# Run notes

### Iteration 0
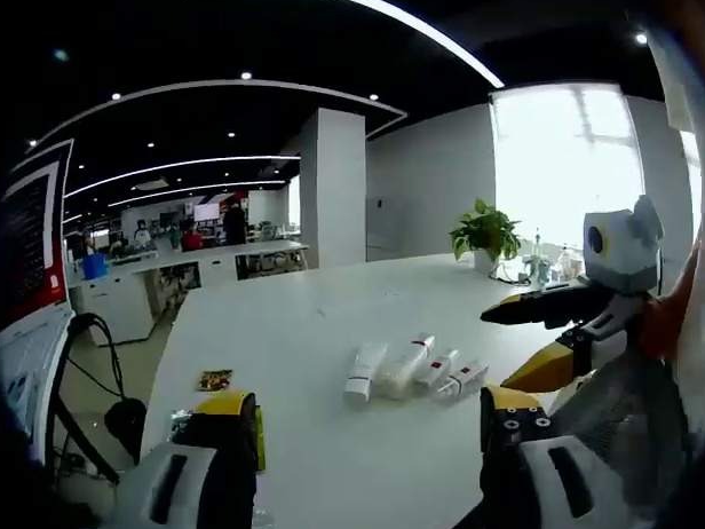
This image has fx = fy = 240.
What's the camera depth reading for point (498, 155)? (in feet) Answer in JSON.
{"answer_ft": 7.2}

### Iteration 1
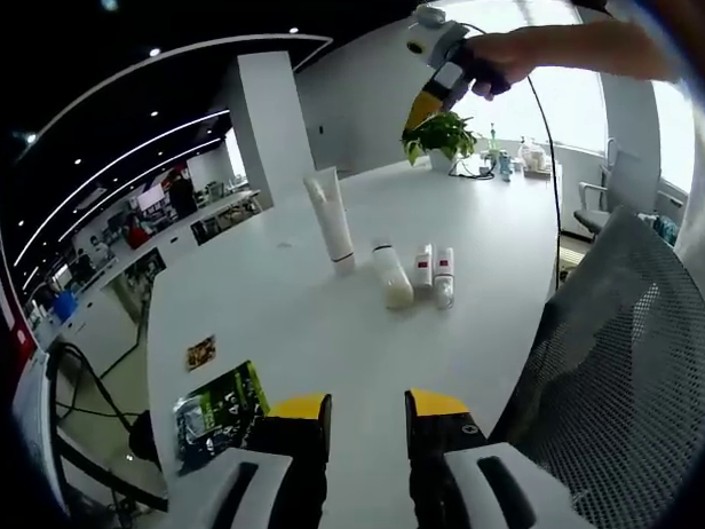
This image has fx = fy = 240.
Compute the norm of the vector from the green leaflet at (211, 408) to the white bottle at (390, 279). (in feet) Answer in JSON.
{"answer_ft": 1.0}
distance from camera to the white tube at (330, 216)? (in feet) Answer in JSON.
{"answer_ft": 1.3}
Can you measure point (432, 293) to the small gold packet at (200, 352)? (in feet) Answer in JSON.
{"answer_ft": 1.3}

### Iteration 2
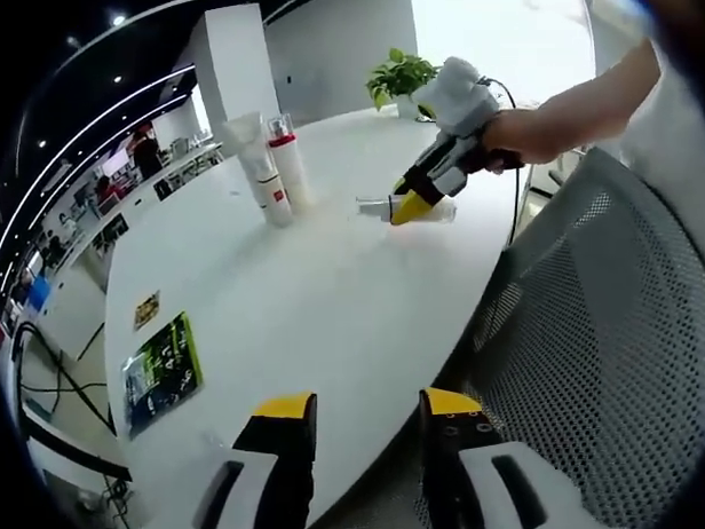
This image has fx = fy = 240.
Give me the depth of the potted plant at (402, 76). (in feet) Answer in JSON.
{"answer_ft": 2.7}
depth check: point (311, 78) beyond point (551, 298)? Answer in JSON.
{"answer": true}
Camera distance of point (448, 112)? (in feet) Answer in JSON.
{"answer_ft": 0.6}
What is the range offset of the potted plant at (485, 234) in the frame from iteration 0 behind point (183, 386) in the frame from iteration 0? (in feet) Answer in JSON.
{"answer_ft": 2.4}

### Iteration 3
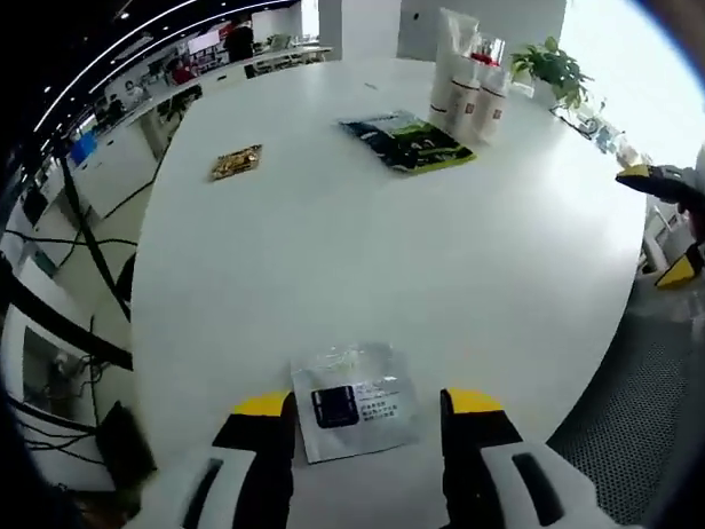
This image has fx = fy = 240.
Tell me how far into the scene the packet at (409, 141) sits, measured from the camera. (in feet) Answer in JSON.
{"answer_ft": 0.8}

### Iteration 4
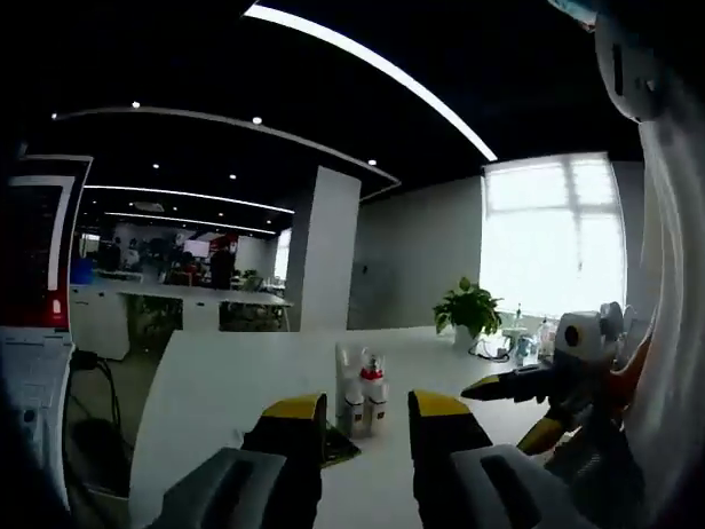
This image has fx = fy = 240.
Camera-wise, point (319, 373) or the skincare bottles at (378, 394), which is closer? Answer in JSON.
{"answer": "skincare bottles at (378, 394)"}
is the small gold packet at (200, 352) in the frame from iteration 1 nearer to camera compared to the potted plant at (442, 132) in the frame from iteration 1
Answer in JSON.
{"answer": true}
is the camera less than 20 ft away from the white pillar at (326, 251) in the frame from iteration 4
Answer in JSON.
{"answer": true}
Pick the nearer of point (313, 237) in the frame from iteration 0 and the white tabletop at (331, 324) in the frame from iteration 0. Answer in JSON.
{"answer": "white tabletop at (331, 324) in the frame from iteration 0"}
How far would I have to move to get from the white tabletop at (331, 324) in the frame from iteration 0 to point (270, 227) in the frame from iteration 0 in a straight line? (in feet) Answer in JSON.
{"answer_ft": 13.1}
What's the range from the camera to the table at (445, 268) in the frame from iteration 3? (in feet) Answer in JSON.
{"answer_ft": 0.5}
